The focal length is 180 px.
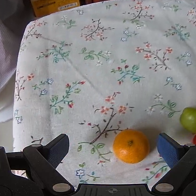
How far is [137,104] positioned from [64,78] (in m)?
0.101

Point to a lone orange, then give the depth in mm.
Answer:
[130, 149], 151 mm

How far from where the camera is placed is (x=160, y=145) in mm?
131

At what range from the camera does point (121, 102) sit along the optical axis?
0.205m

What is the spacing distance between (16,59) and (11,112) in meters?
0.211

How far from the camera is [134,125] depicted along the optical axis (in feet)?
0.618

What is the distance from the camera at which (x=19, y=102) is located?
21.4 cm

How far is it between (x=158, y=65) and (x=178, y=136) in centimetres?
10.2

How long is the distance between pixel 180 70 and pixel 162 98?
0.174 ft

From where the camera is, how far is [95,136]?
7.30 inches

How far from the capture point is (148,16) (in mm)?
286

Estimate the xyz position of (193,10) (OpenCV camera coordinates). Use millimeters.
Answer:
(188, -176, 282)

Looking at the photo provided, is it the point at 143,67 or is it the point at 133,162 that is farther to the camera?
the point at 143,67

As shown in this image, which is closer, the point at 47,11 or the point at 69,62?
the point at 69,62

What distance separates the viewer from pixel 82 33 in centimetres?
27.5

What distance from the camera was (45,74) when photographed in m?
0.234

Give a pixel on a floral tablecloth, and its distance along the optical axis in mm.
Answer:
(113,63), 236 mm

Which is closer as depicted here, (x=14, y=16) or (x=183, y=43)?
(x=183, y=43)

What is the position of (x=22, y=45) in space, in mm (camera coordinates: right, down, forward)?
(-131, -89, 273)
